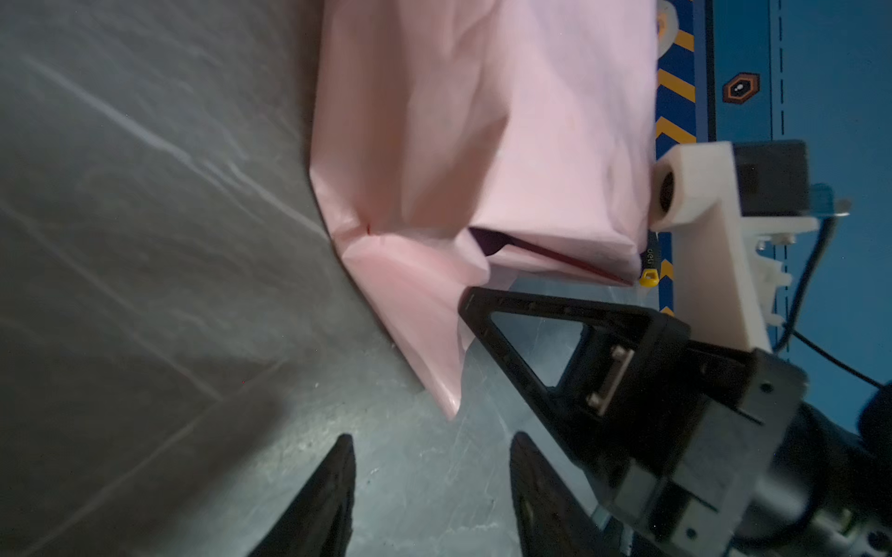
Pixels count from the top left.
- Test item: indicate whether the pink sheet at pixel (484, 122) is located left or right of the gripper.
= right
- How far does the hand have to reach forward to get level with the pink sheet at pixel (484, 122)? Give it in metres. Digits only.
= 0.012
